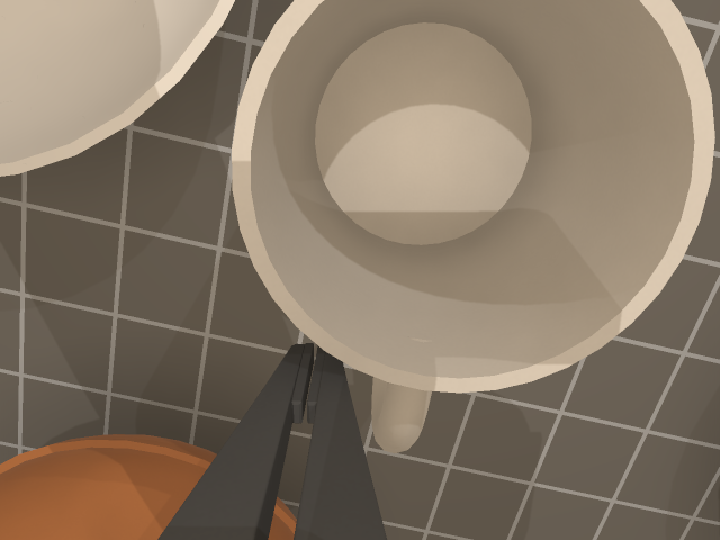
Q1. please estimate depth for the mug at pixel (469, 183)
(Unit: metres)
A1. 0.169 metres

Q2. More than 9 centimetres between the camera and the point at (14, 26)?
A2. yes

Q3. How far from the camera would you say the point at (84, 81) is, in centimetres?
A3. 14.7 centimetres

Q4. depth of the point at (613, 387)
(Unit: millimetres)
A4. 196 millimetres

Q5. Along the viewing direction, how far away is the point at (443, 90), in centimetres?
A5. 16.1 centimetres

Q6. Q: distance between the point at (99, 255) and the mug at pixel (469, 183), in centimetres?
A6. 13.3 centimetres

